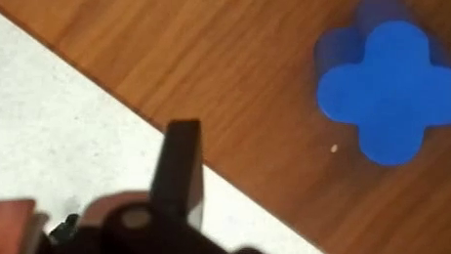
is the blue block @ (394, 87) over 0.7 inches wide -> Yes
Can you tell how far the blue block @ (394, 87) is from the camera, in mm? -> It's about 198 millimeters away.
